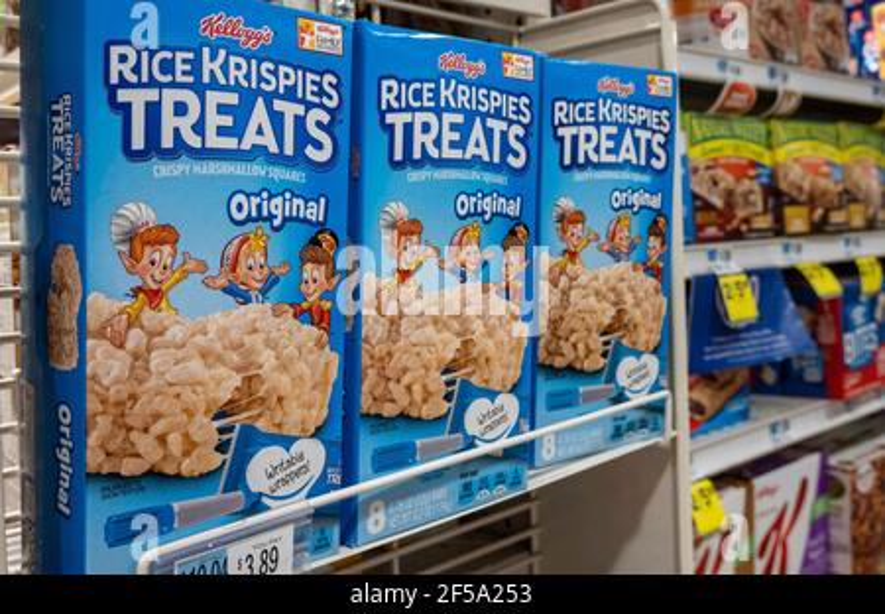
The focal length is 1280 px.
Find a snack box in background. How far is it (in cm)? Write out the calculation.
Location: (439, 270)
Edges: (423, 522), (451, 38)
Apparent size = sqrt((451 - 423)^2 + (522 - 38)^2) = 485 px
True size ≈ 20.5 cm
Distance = focal length * true size / apparent size = 1280 * 20.5 / 485 = 54.1 cm
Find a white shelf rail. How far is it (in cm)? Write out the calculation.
Location: (335, 496)
Edges: (138, 563), (669, 398)
Apparent size = sqrt((669 - 138)^2 + (563 - 398)^2) = 556 px
True size ≈ 20.3 cm
Distance = focal length * true size / apparent size = 1280 * 20.3 / 556 = 46.7 cm
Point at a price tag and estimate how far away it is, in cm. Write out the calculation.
Location: (264, 553)
Edges: (229, 563), (294, 542)
Apparent size = sqrt((294 - 229)^2 + (563 - 542)^2) = 68 px
True size ≈ 2.6 cm
Distance = focal length * true size / apparent size = 1280 * 2.6 / 68 = 48.9 cm
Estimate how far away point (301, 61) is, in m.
0.492
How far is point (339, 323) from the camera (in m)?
0.510
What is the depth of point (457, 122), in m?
0.541
